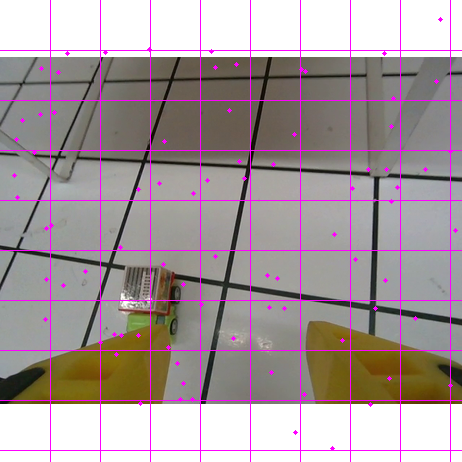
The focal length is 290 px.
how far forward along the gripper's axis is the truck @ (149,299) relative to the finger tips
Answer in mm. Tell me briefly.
Roughly 73 millimeters ahead of the tips.
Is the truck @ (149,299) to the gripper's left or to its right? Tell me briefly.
Should be left.
